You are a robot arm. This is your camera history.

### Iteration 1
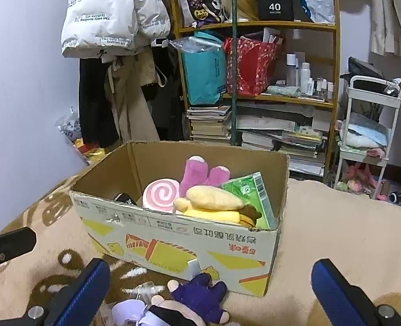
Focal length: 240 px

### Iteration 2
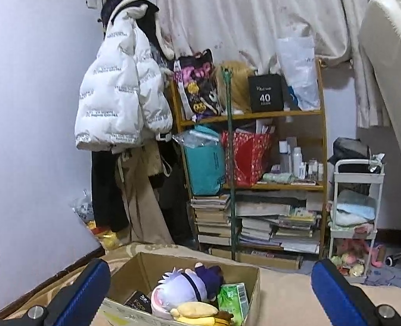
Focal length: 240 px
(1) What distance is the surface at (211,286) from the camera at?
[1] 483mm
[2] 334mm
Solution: 2
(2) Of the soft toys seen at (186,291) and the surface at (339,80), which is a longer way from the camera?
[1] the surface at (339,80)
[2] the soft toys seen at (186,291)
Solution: 1
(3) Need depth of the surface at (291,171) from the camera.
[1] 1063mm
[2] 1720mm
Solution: 1
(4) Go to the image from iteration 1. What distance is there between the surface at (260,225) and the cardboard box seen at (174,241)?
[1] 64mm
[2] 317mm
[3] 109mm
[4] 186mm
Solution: 3
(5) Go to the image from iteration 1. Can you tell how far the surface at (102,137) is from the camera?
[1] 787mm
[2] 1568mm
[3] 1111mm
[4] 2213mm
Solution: 3
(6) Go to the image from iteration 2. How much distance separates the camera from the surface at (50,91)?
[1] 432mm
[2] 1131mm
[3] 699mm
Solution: 2
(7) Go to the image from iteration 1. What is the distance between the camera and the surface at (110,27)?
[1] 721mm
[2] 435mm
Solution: 1
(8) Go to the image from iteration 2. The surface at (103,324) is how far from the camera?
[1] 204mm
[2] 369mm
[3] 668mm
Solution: 2
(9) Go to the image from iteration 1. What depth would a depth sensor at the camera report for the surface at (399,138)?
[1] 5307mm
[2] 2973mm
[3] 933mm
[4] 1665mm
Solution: 3
